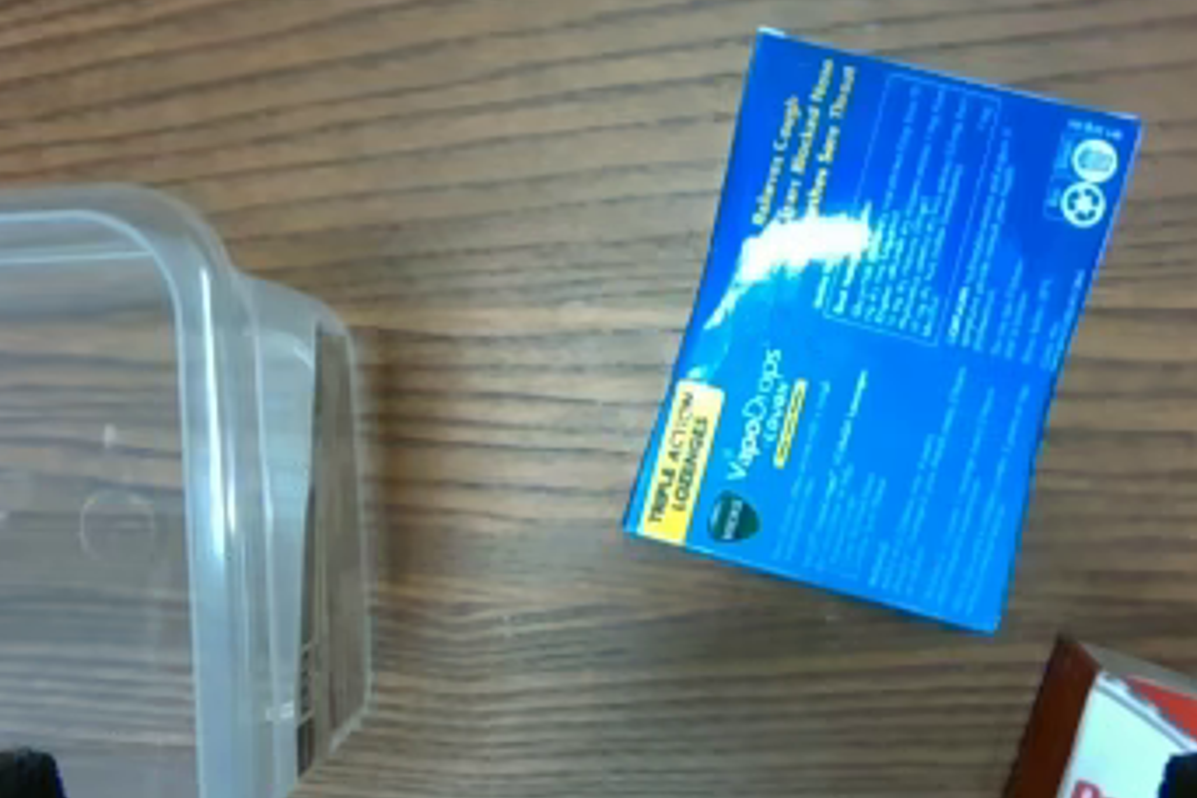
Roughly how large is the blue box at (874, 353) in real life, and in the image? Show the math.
True size: about 11.0 cm
Endpoints: (811, 581), (950, 79)
Size in pixels = sqrt((950 - 811)^2 + (581 - 79)^2) = 521 px
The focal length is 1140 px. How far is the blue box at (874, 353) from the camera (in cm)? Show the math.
Distance = focal length * true size / size in pixels = 1140 * 11.0 / 521 = 24.1 cm
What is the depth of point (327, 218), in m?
0.286
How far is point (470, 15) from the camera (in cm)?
28.1
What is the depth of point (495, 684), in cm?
28.1
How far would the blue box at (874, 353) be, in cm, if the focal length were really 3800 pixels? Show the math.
Distance = focal length * true size / size in pixels = 3800 * 11.0 / 521 = 80.2 cm
